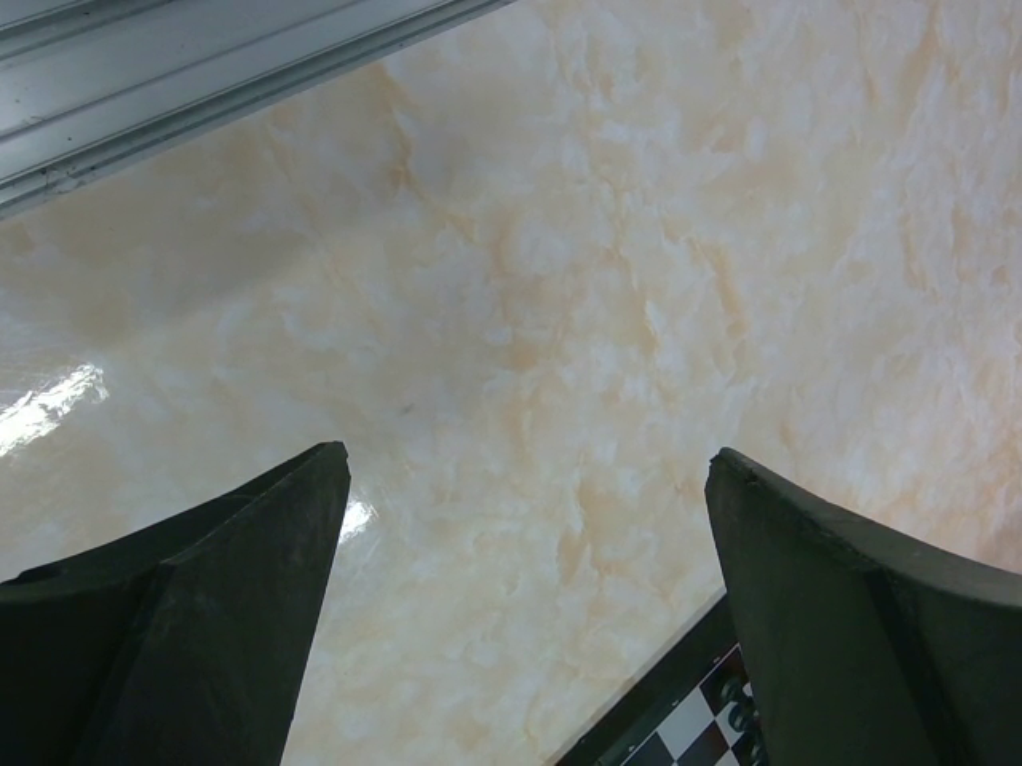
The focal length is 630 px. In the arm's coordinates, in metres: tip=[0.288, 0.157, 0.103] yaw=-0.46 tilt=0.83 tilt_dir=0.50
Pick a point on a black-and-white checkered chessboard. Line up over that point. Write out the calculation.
Black-and-white checkered chessboard: pixel (697, 734)
Going straight down, the gripper lands at: (395, 393)
Error right in the image ≈ 0.154 m
Error up in the image ≈ -0.208 m
Image right, in the arm's axes = (cos(yaw), sin(yaw)) = (cos(-0.46), sin(-0.46)) = (0.896, -0.444)
Image up, in the arm's axes = (-sin(yaw), cos(yaw)) = (0.444, 0.896)
Move = error right · image right + error up · image up = 0.154 · (0.896, -0.444) + (-0.208) · (0.444, 0.896) = (0.046, -0.255) m
Target = tip + move = (0.288, 0.157) + (0.046, -0.255) = (0.334, -0.098) m
Length of the move = √(0.046² + (-0.255)²) = 0.259 m
Lined up before the move (within 0.02 m)? 0.259 ≥ 0.02, so no
